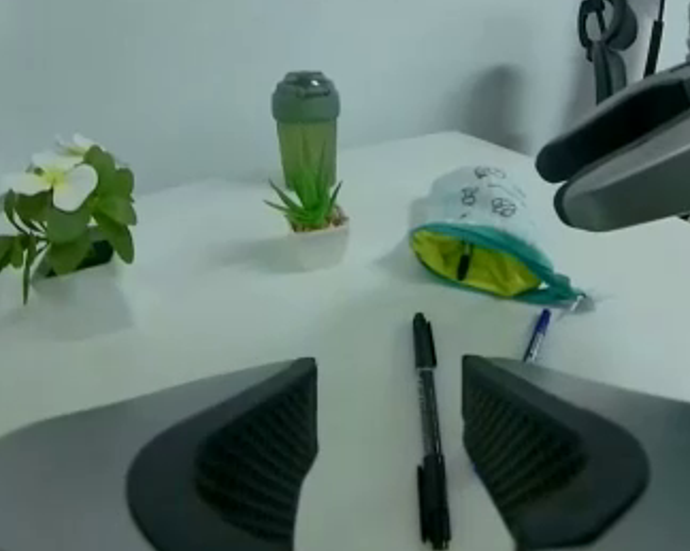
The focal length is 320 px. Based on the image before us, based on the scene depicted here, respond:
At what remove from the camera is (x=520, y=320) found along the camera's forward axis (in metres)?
0.23

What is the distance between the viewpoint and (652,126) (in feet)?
0.35

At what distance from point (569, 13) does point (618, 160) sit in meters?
1.23

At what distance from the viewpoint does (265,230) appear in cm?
35.2

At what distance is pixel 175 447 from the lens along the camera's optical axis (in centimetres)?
5.5

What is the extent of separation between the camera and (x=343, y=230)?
0.27 metres

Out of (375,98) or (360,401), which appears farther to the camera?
(375,98)

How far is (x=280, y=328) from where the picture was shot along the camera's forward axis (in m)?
0.24

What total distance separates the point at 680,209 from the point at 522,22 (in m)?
0.97

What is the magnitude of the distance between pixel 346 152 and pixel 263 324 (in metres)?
0.40

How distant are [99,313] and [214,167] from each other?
36.7cm

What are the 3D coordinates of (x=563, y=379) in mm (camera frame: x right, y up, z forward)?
(55, -30, 73)

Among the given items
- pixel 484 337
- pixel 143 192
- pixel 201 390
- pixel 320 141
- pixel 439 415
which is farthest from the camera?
pixel 143 192

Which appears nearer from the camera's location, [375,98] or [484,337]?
[484,337]

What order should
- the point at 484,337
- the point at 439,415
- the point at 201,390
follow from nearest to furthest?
1. the point at 201,390
2. the point at 439,415
3. the point at 484,337

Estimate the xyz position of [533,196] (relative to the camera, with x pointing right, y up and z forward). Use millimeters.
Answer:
(262, 102, 391)

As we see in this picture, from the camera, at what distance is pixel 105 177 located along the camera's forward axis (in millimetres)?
177

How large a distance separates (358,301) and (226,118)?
1.412 ft

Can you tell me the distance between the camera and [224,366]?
21.8cm

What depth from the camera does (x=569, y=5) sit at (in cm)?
68.3

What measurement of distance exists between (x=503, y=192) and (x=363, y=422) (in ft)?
0.76

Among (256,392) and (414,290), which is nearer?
(256,392)

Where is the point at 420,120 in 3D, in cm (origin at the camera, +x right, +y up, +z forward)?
(17.8, 37.1, 69.5)
